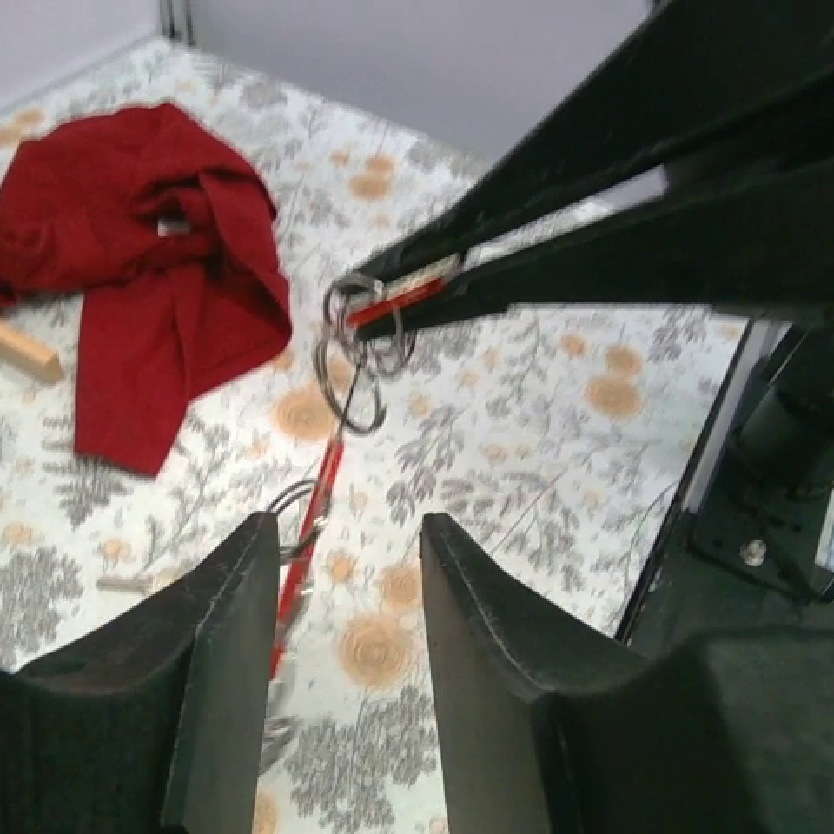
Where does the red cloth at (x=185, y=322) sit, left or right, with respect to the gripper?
left

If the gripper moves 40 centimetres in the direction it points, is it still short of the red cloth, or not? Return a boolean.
false

